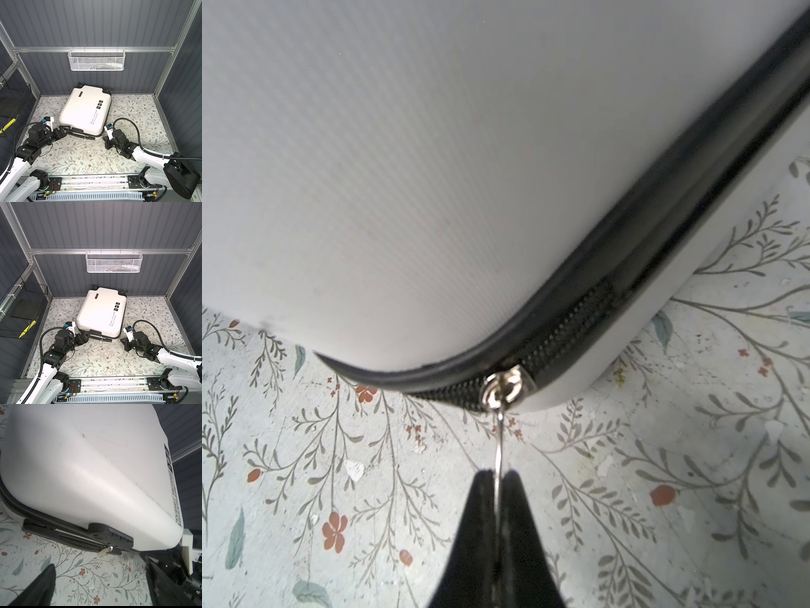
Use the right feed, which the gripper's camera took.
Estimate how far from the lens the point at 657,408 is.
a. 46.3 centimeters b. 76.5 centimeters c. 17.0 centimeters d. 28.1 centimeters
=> c.
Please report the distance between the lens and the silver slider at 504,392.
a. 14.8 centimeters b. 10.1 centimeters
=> b.
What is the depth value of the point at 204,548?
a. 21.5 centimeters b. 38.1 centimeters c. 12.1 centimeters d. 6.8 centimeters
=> a.
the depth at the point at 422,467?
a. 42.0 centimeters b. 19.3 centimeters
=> b.
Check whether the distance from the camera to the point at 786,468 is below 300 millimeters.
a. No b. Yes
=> b.
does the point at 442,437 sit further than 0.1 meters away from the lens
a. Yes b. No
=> a.
